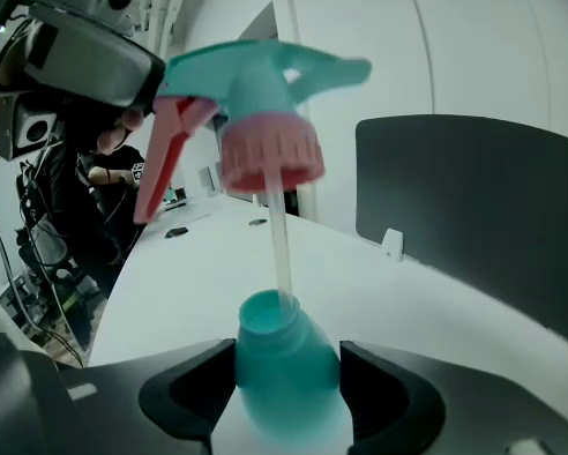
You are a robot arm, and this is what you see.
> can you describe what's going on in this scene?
a teal bottle sits between two black gripper jaws while its spray top, with a pink collar and trigger, is held above it with the clear tube still reaching into the neck. behind it is a long white table with a dark panel on the right. someone in dark clothes is partly visible on the left, near some cables.
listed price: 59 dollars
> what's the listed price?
the listed price is 59 dollars.
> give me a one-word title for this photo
robotics
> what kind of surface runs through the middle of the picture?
a long white tabletop
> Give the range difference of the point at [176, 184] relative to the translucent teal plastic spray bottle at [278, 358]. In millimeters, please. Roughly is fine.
~2195 mm
